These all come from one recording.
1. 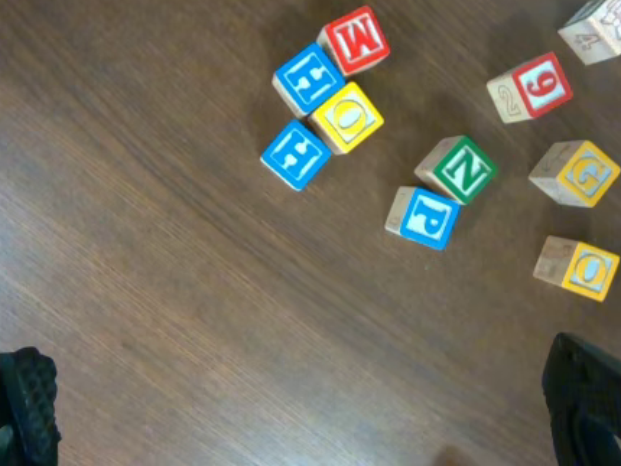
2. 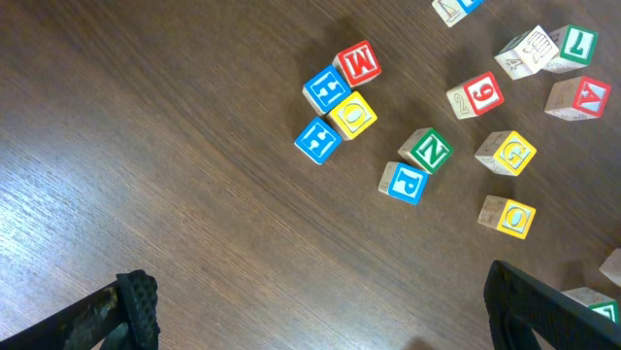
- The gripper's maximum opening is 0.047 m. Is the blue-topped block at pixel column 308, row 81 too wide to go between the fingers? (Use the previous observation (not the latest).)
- No
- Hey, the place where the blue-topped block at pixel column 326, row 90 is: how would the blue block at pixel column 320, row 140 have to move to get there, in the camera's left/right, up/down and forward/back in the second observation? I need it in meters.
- 0.00 m to the right, 0.04 m up and 0.00 m back
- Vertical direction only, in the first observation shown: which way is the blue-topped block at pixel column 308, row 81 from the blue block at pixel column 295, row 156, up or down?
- Up
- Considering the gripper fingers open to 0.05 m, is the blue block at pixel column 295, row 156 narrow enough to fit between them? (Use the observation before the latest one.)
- Yes
